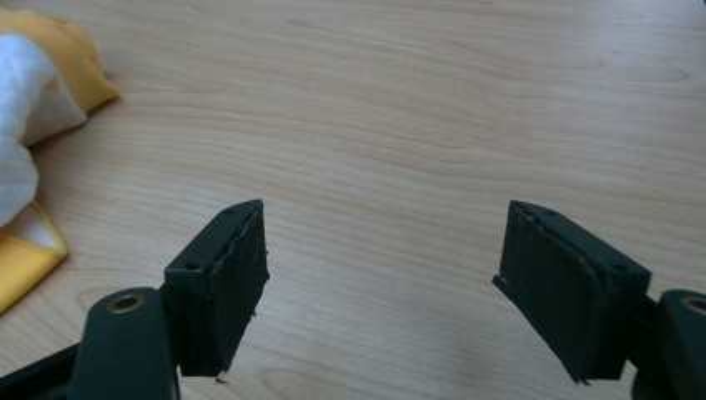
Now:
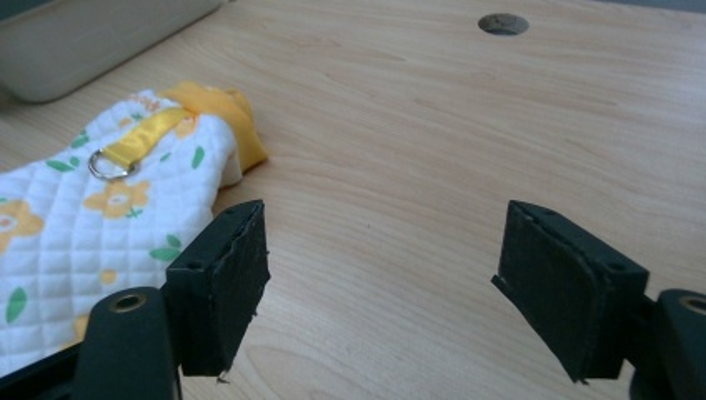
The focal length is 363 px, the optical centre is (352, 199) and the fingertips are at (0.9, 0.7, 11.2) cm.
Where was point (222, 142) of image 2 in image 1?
[25, 63]
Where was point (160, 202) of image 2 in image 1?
out of view
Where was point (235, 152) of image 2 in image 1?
[57, 80]
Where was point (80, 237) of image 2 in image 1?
out of view
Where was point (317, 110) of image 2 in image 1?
[180, 43]
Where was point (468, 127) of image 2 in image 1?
[346, 40]
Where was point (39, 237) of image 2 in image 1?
out of view
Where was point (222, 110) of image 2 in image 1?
[36, 35]
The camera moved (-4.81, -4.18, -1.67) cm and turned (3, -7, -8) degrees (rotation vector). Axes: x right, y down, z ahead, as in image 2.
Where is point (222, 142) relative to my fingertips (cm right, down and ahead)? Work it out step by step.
Same point in image 1: (25, 63)
Lens distortion: small
Corrected for the turn = (25, 63) rotated by (-3, 7, 8) degrees = (120, 59)
Parallax in x = 120 - 222 = -102 px
Pixels from centre = 120 - 352 = -232 px
Depth = (focal length * move right - pixels from centre * move ahead) / parallax = (363 * (-4.81) - (-232) * (-1.67)) / (-102) = (-1746.03 - 387.44) / (-102) = -2133.47 / (-102) = 20.9 cm
Right of the camera = (x - centre x) * depth / focal length = (222 - 352) * 20.9 / 363 = -7.5 cm
Down from the camera = (y - centre y) * depth / focal length = (142 - 199) * 20.9 / 363 = -3.3 cm
From the fingertips = (right, down, depth) - fingertips = (-7.5, -3.3, 20.9) - (0.9, 0.7, 11.2) = (-8.4, -4.0, 9.7) cm
If I closed now, would that point be between the fingertips? no
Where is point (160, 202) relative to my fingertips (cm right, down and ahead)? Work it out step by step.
Same point in image 1: out of view, so can't triangulate
Depth by eye: about 18.8 cm
Right of the camera = (x - centre x) * depth / focal length = (160 - 352) * 18.8 / 363 = -9.9 cm
Down from the camera = (y - centre y) * depth / focal length = (202 - 199) * 18.8 / 363 = 0.2 cm
From the fingertips = (right, down, depth) - fingertips = (-9.9, 0.2, 18.8) - (0.9, 0.7, 11.2) = (-10.8, -0.5, 7.6) cm
If I closed now, would that point be between the fingertips? no
